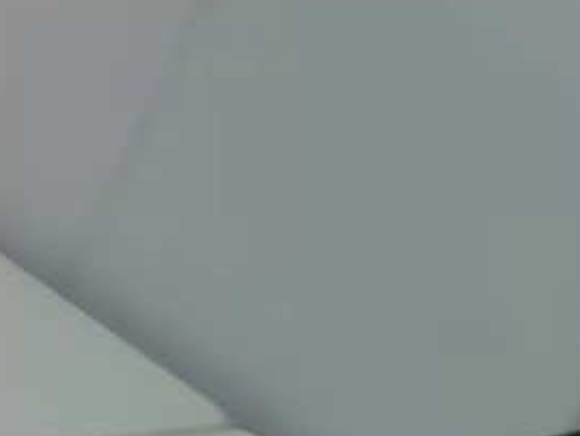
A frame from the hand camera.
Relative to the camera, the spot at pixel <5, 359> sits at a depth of thirty inches.
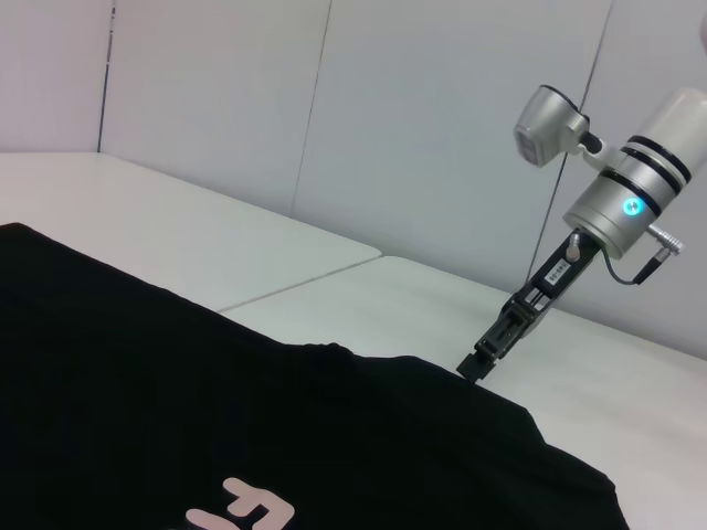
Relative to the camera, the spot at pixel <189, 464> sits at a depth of sixteen inches.
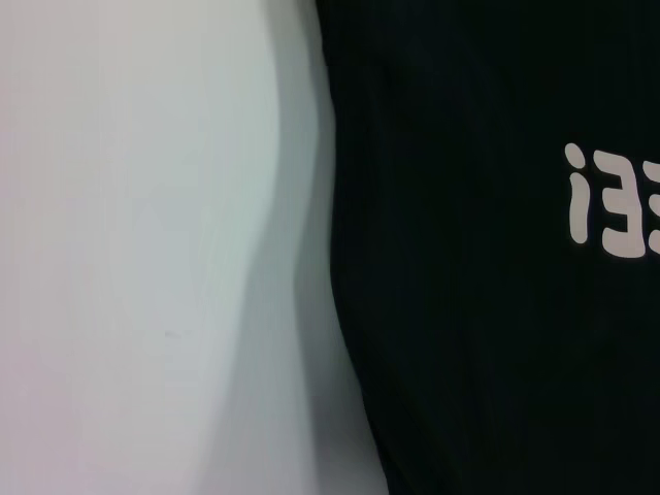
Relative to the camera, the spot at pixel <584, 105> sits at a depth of thirteen inches.
